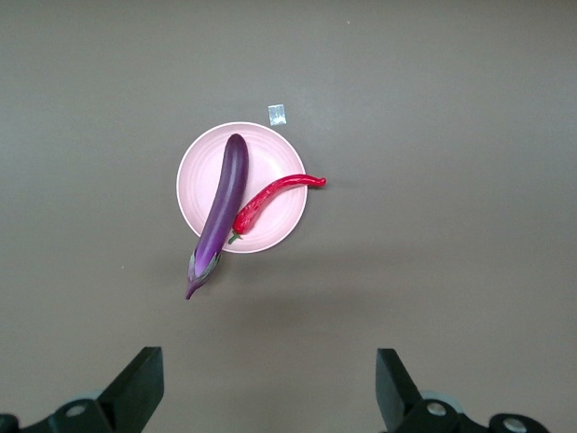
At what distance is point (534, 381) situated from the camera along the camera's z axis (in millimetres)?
592

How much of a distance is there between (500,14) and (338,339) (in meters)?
0.555

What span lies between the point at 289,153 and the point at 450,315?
370mm

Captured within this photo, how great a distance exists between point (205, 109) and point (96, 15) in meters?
0.211

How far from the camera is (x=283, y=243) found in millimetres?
576

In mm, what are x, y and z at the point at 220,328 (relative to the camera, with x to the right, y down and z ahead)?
(-112, 184, 594)

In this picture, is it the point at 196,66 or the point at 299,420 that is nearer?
the point at 196,66

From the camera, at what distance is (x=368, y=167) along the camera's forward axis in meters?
0.559

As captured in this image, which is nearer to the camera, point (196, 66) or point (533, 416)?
point (196, 66)

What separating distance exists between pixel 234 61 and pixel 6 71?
1.140 feet

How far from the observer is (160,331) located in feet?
1.959

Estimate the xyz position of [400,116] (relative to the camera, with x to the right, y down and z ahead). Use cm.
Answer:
(17.1, -15.3, 54.9)

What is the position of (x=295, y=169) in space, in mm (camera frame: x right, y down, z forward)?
(10, -71, 549)

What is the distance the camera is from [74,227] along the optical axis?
0.581m

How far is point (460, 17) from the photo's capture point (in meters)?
0.530

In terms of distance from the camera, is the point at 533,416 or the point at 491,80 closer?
the point at 491,80

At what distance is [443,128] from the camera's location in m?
0.549

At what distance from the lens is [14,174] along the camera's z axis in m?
0.573

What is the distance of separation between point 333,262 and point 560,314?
38.4 centimetres

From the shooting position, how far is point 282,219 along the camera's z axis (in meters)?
0.558

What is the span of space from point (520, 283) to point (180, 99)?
2.009 ft
